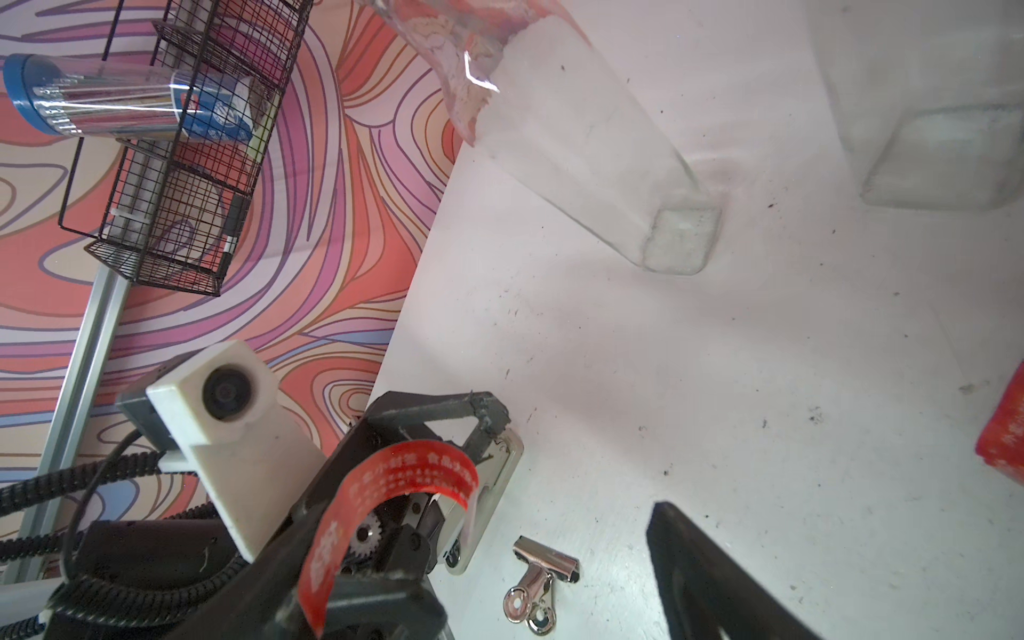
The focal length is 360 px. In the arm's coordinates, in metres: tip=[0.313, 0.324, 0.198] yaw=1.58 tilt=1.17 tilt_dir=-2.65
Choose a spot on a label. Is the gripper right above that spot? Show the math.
Label: at (389, 481)
Where the gripper would land: (738, 527)
Offset right in the image ~ -0.020 m
Offset up in the image ~ 0.010 m
Image right, in the arm's axes = (cos(yaw), sin(yaw)) = (cos(1.58), sin(1.58)) = (-0.009, 1.000)
Image up, in the arm's axes = (-sin(yaw), cos(yaw)) = (-1.000, -0.009)
Move = offset right * image right + offset up * image up = -0.020 * (-0.009, 1.000) + 0.010 * (-1.000, -0.009) = (-0.010, -0.020) m
Target = tip + move = (0.313, 0.324) + (-0.010, -0.020) = (0.303, 0.304) m
Distance to move = sqrt((-0.010)**2 + (-0.020)**2) = 0.022 m
Lined up (within 0.02 m)? 0.022 >= 0.02, so no
